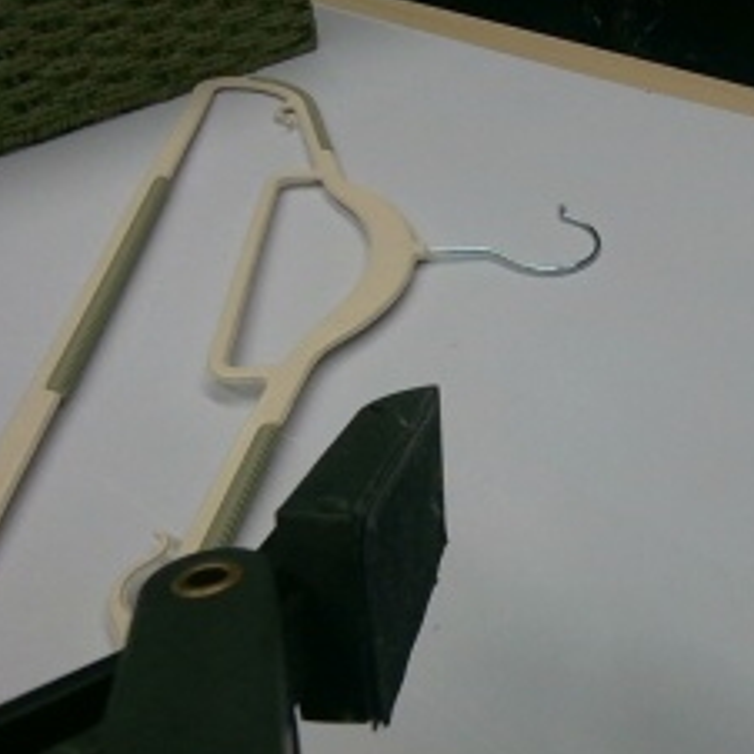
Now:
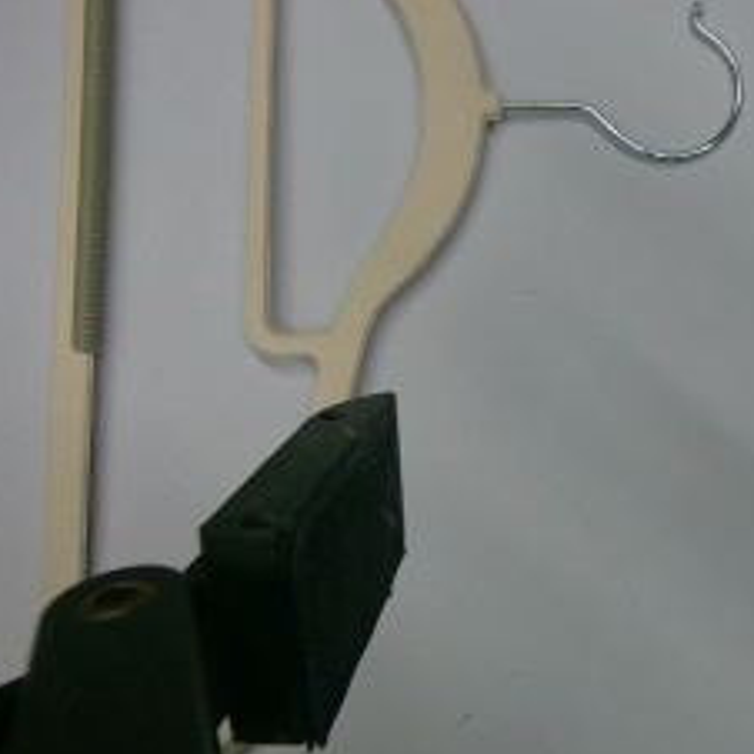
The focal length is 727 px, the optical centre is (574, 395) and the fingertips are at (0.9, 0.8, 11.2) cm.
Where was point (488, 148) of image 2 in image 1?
[416, 275]
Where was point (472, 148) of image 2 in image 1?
[404, 269]
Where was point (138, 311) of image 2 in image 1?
[113, 366]
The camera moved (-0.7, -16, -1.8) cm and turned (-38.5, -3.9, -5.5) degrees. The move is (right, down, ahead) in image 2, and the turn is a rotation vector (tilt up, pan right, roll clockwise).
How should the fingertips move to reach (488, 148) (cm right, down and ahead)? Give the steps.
Match in image 1: (416, 275)
Lens distortion: small
With the camera's turn undone = (416, 275) rotated by (38.5, 3.9, 5.5) degrees = (456, -423)
Parallax in y = -423 - 148 = -571 px
Pixels from centre = -423 - 395 = -818 px
Depth = (focal length · move down - pixels from centre · move ahead) / parallax = (727 · (-16) - (-818) · (-1.8)) / (-571) = (-11632 - 1472.4) / (-571) = -13104.4 / (-571) = 22.9 cm
Right of the camera = (x - centre x) · depth / focal length = (488 - 574) · 22.9 / 727 = -2.7 cm
Down from the camera = (y - centre y) · depth / focal length = (148 - 395) · 22.9 / 727 = -7.8 cm
From the fingertips = (right, down, depth) - fingertips = (-2.7, -7.8, 22.9) - (0.9, 0.8, 11.2) = (-3.6, -8.6, 11.7) cm
Is that point where the fingertips would close? no
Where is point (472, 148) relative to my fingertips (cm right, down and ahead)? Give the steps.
Match in image 1: (404, 269)
Lens distortion: small
With the camera's turn undone = (404, 269) rotated by (38.5, 3.9, 5.5) degrees = (438, -438)
Parallax in y = -438 - 148 = -586 px
Pixels from centre = -438 - 395 = -833 px
Depth = (focal length · move down - pixels from centre · move ahead) / parallax = (727 · (-16) - (-833) · (-1.8)) / (-586) = (-11632 - 1499.4) / (-586) = -13131.4 / (-586) = 22.4 cm
Right of the camera = (x - centre x) · depth / focal length = (472 - 574) · 22.4 / 727 = -3.1 cm
Down from the camera = (y - centre y) · depth / focal length = (148 - 395) · 22.4 / 727 = -7.6 cm
From the fingertips = (right, down, depth) - fingertips = (-3.1, -7.6, 22.4) - (0.9, 0.8, 11.2) = (-4.0, -8.4, 11.2) cm
Is that point where the fingertips would close? no
